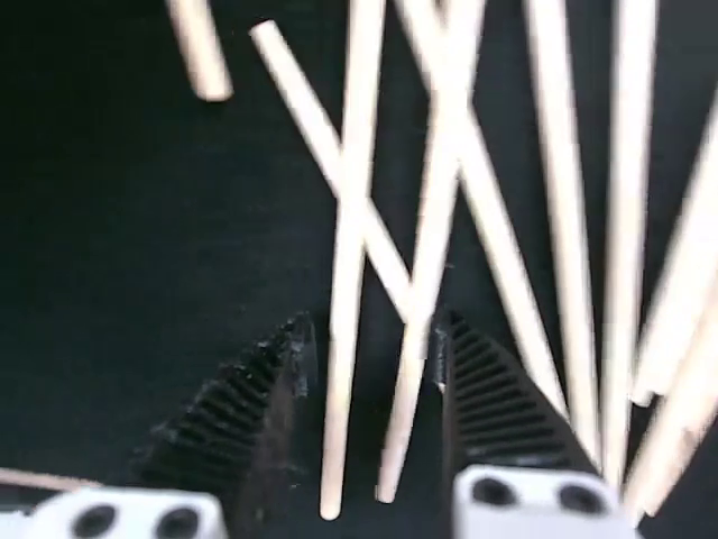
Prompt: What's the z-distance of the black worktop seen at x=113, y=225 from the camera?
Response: 0.117 metres.

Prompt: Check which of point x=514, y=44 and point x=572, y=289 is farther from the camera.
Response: Point x=572, y=289.

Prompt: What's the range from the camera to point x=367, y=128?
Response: 0.110 metres.

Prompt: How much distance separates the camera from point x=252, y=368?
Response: 0.108 metres.

